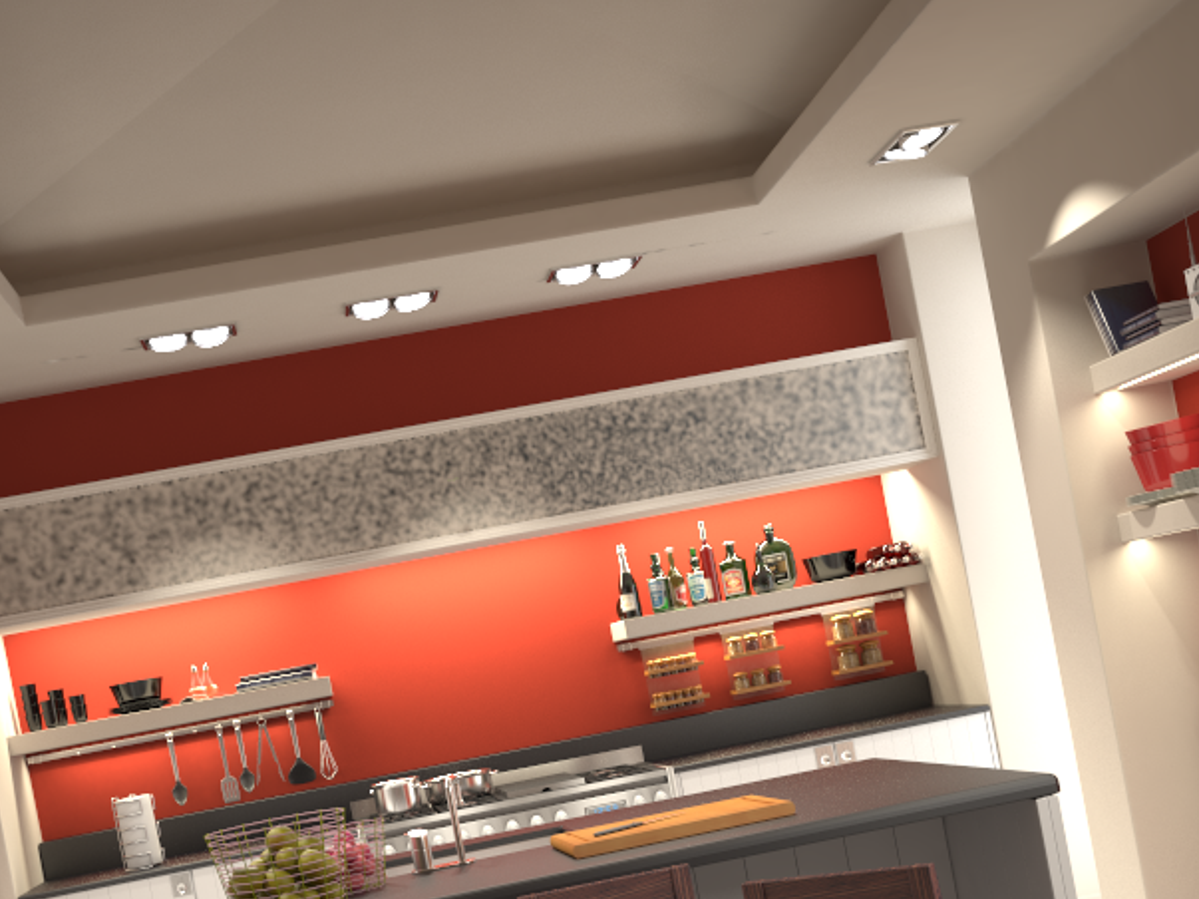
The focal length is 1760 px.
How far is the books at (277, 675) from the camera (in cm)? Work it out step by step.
Edges: (237, 683), (316, 670)
Actual size ≈ 34.8 cm
Size in pixels = √((316 - 237)² + (683 - 670)²) = 80 px
Distance = focal length × actual size / size in pixels = 1760 × 34.8 / 80 = 765.6 cm
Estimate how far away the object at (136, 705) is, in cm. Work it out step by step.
Edges: (110, 709), (168, 701)
Actual size ≈ 25.7 cm
Size in pixels = √((168 - 110)² + (709 - 701)²) = 59 px
Distance = focal length × actual size / size in pixels = 1760 × 25.7 / 59 = 766.6 cm
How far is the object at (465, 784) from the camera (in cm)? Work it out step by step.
Edges: (416, 781), (493, 778)
Actual size ≈ 33.0 cm
Size in pixels = √((493 - 416)² + (781 - 778)²) = 77 px
Distance = focal length × actual size / size in pixels = 1760 × 33.0 / 77 = 754.3 cm
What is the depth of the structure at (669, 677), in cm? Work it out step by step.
Edges: (664, 636), (680, 710)
Actual size ≈ 34.0 cm
Size in pixels = √((680 - 664)² + (710 - 636)²) = 76 px
Distance = focal length × actual size / size in pixels = 1760 × 34.0 / 76 = 787.4 cm
